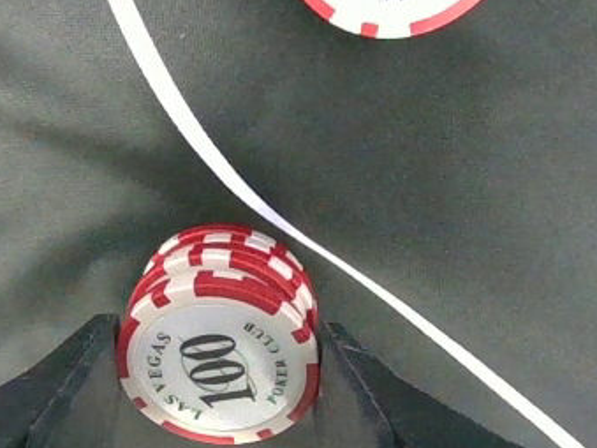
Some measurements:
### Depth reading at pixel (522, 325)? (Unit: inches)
6.2

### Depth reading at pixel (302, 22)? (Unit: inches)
5.1

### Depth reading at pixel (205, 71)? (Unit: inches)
5.3

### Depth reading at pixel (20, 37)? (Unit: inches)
5.2

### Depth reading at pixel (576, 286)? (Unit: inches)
6.0

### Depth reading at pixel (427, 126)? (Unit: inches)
5.4

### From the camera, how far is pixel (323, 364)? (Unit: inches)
5.1

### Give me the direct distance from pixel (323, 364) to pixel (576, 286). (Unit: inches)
2.4

